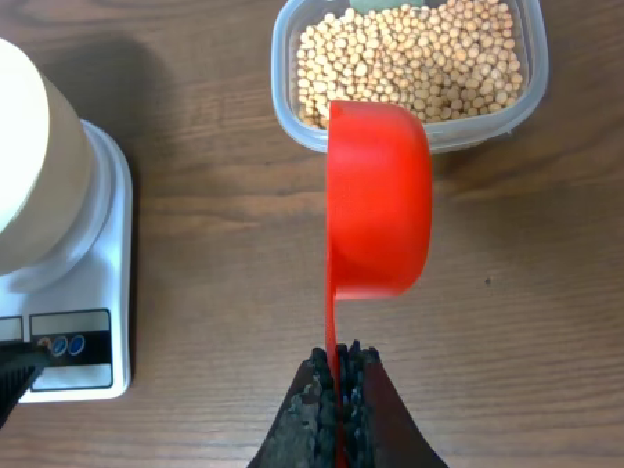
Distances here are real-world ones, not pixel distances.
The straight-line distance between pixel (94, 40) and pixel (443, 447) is 17.2 in.
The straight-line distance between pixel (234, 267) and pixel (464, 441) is 7.5 in.
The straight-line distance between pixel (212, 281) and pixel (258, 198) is 2.8 in.
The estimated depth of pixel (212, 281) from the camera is 13.1 in.
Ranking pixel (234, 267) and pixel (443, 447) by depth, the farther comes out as pixel (234, 267).
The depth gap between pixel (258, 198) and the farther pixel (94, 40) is 2.8 in.
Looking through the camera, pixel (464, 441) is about 10.7 in away.
